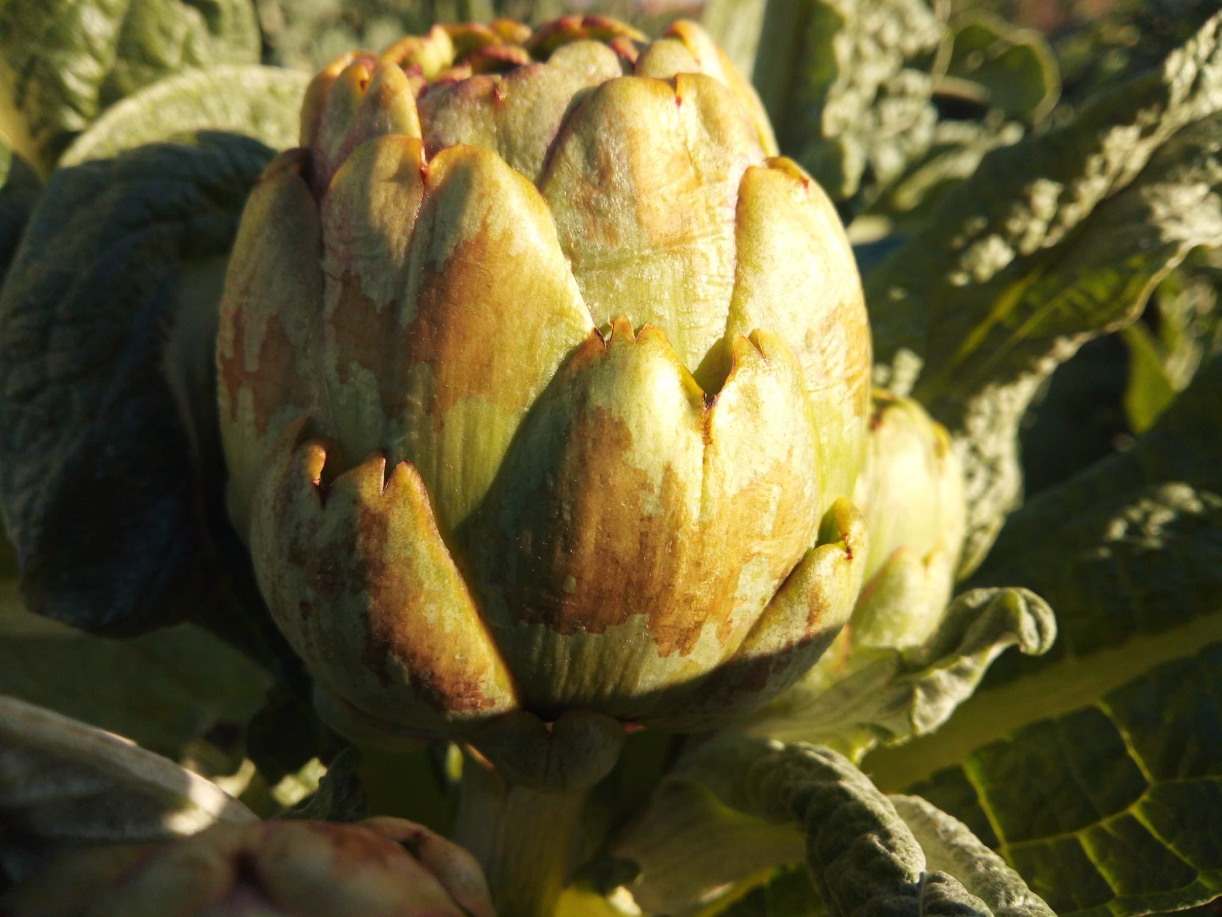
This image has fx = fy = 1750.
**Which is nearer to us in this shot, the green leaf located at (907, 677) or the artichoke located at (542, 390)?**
The artichoke.

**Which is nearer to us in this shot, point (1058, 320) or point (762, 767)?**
Point (762, 767).

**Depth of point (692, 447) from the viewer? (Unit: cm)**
22 centimeters.

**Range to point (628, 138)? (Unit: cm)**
23 centimeters.

